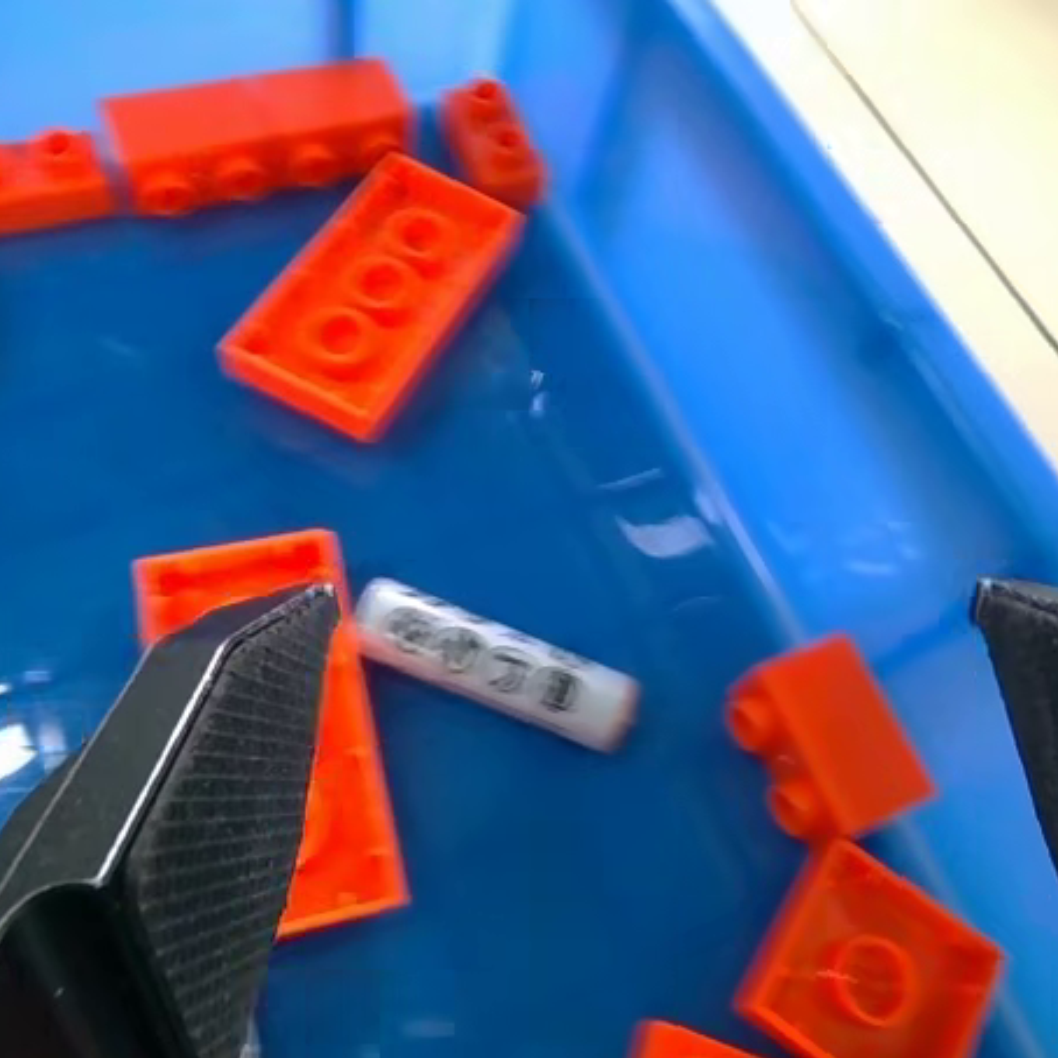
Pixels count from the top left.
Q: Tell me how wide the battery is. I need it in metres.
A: 0.013 metres
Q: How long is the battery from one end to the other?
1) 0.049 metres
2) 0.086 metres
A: 1
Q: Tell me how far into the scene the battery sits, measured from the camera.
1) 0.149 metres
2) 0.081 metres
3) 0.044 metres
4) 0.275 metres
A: 1
